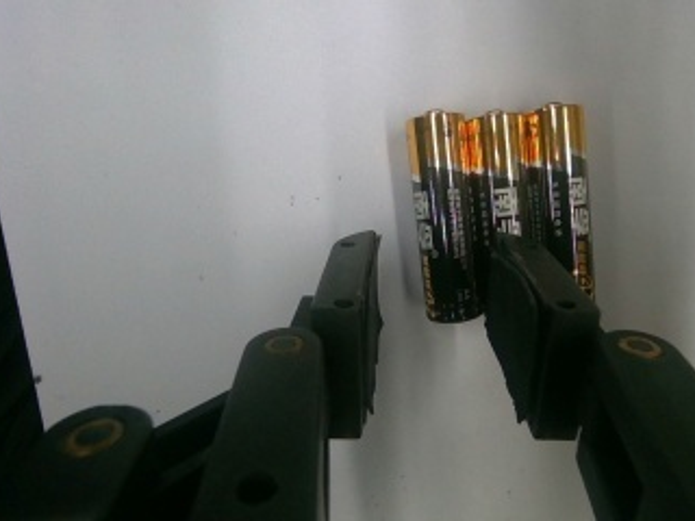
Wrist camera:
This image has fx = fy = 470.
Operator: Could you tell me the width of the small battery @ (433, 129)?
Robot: approximately 1.3 cm
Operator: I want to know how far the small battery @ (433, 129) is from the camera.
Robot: approximately 10.9 cm
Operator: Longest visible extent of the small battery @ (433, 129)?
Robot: approximately 4.8 cm
